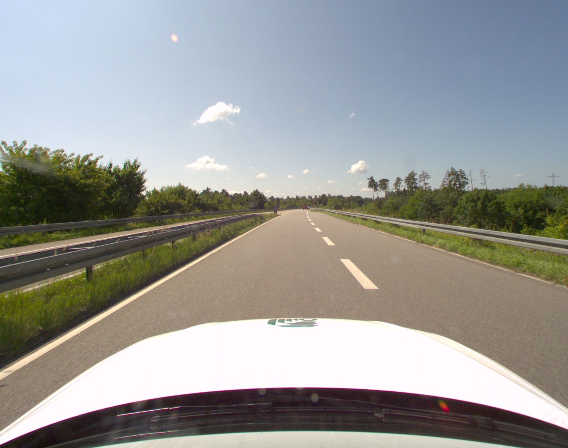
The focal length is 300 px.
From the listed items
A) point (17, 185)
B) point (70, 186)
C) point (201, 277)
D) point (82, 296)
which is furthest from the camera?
point (70, 186)

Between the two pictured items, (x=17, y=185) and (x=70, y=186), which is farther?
(x=70, y=186)

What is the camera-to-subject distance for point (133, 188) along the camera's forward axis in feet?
82.8

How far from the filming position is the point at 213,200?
62630 mm

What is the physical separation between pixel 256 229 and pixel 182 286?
44.5ft

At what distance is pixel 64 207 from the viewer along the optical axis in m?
18.2

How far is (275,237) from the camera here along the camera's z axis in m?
14.5

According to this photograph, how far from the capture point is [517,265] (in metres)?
7.02

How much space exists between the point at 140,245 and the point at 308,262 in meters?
4.04

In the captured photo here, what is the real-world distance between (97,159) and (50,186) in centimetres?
807

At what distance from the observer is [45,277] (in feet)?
14.0

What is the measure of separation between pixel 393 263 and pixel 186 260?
5633 mm

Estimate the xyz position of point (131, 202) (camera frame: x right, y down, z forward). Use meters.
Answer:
(-12.65, -1.83, 25.32)

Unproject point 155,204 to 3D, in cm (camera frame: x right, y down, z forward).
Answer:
(-1495, -224, 3547)

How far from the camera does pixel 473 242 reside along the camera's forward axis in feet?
31.3

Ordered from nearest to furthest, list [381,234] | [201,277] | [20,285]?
[20,285]
[201,277]
[381,234]

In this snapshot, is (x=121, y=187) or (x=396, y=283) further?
(x=121, y=187)

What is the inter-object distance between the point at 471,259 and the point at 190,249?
26.3 feet

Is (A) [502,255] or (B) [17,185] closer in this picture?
(A) [502,255]

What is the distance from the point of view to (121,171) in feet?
84.0

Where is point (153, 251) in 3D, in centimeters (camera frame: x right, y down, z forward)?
(-328, 67, 775)

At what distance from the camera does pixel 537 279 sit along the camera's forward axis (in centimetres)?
610

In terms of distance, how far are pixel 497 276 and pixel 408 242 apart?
5.71 m
